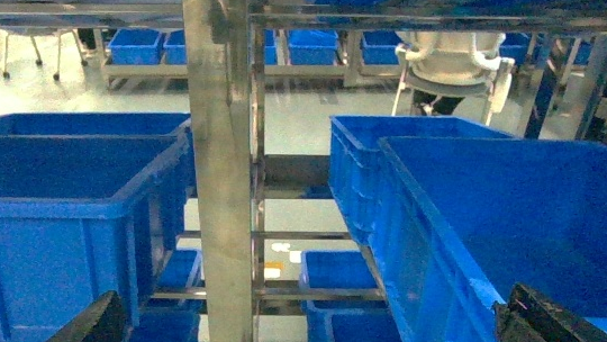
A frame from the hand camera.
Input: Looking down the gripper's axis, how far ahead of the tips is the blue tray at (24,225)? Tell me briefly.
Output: I'd say 29.3 centimeters.
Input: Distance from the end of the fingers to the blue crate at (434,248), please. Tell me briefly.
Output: Something like 33.0 centimeters.
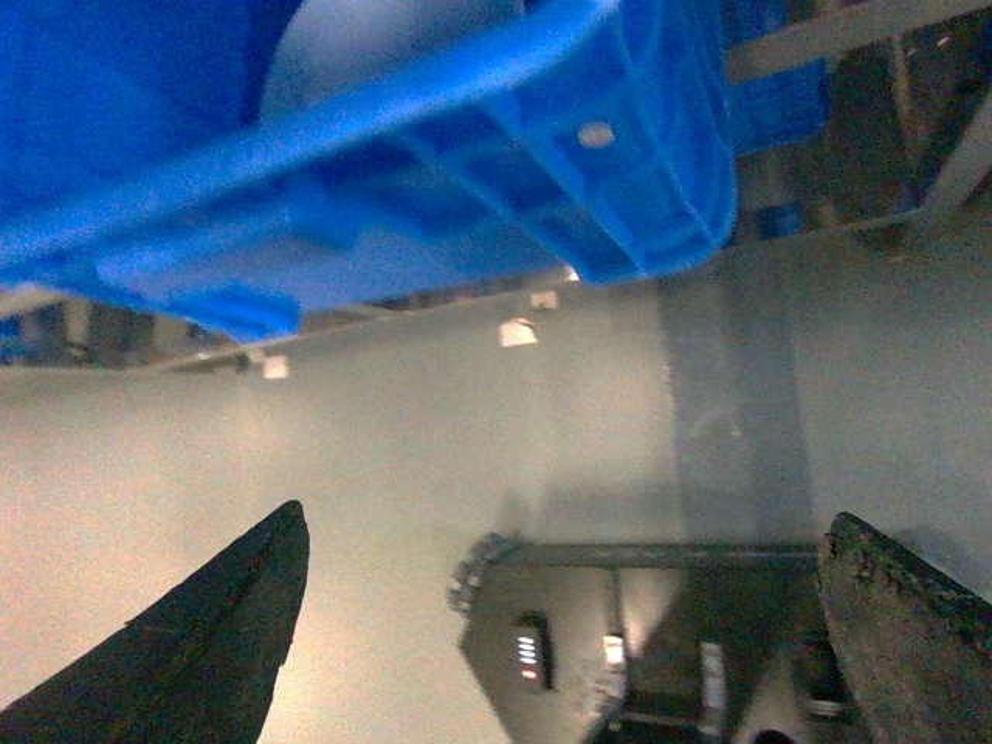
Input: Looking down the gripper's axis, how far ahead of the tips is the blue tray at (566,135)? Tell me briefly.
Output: I'd say 11.7 centimeters.
